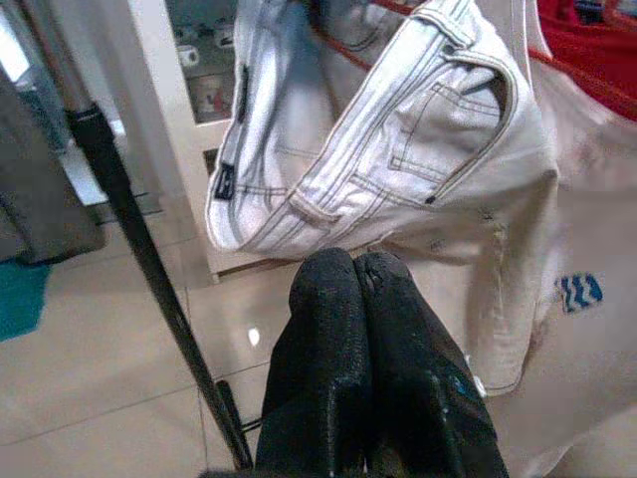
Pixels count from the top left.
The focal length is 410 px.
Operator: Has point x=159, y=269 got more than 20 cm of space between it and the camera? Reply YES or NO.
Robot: YES
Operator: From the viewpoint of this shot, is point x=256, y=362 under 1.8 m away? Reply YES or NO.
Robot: YES
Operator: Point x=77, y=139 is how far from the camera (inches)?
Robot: Point x=77, y=139 sits about 11.2 in away.
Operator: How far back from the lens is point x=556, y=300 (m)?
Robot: The camera is 0.385 m from point x=556, y=300.
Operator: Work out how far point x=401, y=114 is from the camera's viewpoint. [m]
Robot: About 0.281 m.
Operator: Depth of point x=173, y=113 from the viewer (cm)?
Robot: Maybe 79.9 cm.
